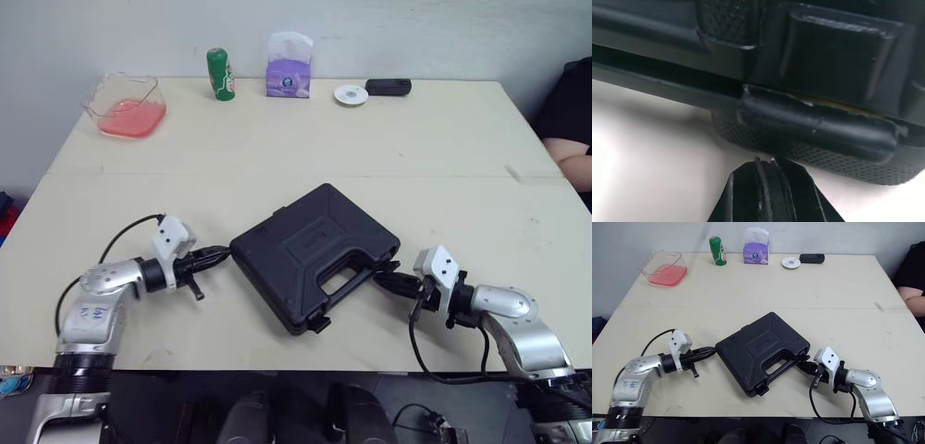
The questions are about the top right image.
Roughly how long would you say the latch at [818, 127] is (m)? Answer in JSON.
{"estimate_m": 0.036}

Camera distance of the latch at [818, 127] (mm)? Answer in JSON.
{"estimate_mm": 66}

